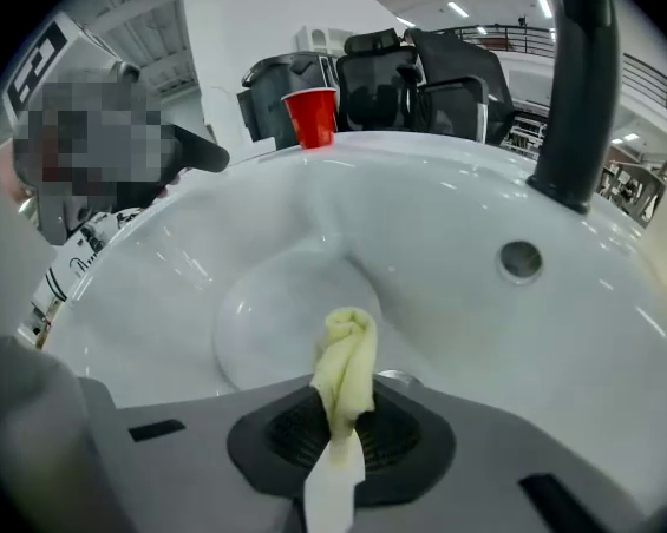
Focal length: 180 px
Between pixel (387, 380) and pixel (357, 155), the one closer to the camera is pixel (387, 380).
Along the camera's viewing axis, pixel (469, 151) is 121 millimetres out.
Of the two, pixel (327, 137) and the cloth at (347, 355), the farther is pixel (327, 137).
